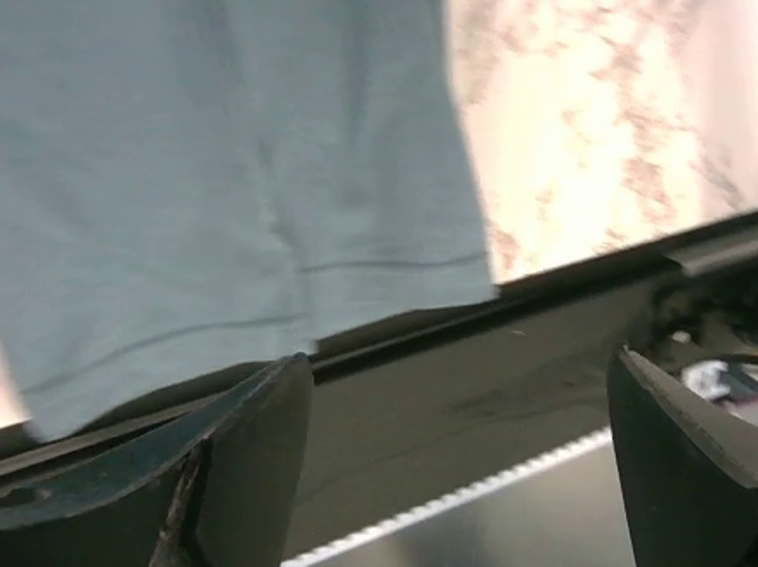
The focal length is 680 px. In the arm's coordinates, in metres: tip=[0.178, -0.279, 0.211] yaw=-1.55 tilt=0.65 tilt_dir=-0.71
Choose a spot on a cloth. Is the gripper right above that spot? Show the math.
Cloth: pixel (181, 144)
Going straight down, the gripper lands at: (262, 171)
Gap right in the picture ≈ -0.034 m
Gap up in the picture ≈ 0.016 m
Picture right, in the arm's axes = (cos(yaw), sin(yaw)) = (cos(-1.55), sin(-1.55)) = (0.021, -1.000)
Picture up, in the arm's axes = (-sin(yaw), cos(yaw)) = (1.000, 0.021)
Move = gap right × picture right + gap up × picture up = -0.034 × (0.021, -1.000) + 0.016 × (1.000, 0.021) = (0.015, 0.034) m
Target = tip + move = (0.178, -0.279) + (0.015, 0.034) = (0.193, -0.245) m
Length of the move = √(0.015² + 0.034²) = 0.037 m
Lined up (within 0.02 m)? 0.037 ≥ 0.02, so no
